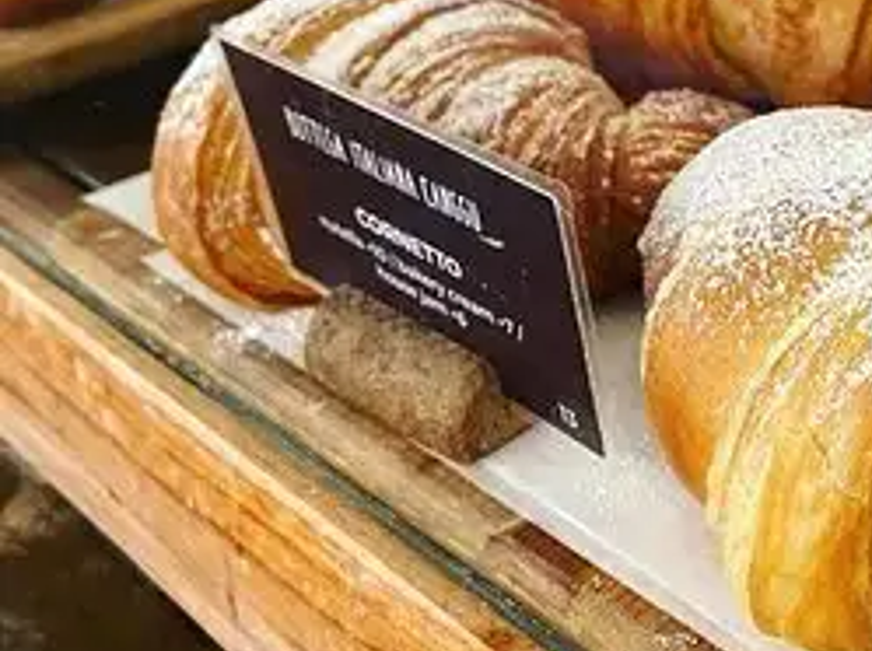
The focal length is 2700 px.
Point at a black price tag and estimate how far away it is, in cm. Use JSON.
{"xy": [425, 232], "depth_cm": 50.5}
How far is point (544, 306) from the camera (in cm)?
49.1
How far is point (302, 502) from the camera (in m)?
0.511
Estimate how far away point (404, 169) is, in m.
0.501
